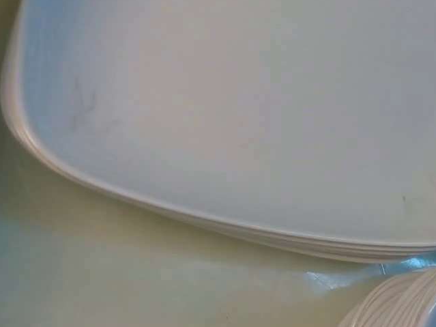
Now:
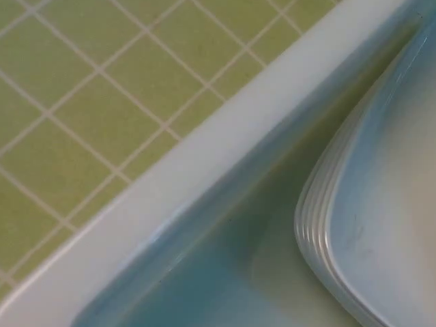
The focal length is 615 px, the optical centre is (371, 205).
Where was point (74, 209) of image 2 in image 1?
out of view
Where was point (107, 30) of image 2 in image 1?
out of view
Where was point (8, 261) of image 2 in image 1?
out of view
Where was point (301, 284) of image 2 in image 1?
[62, 194]
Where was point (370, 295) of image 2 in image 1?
[130, 181]
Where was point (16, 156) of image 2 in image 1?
out of view
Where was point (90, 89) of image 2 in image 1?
out of view
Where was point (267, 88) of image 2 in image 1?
out of view
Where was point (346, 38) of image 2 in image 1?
out of view
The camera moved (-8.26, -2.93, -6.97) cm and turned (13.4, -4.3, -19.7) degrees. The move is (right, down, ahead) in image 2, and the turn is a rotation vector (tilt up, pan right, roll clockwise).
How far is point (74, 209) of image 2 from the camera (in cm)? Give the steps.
In image 1: out of view, so can't triangulate
Estimated depth ≈ 35.1 cm
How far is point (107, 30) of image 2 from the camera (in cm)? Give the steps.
In image 1: out of view, so can't triangulate
Estimated depth ≈ 38.5 cm
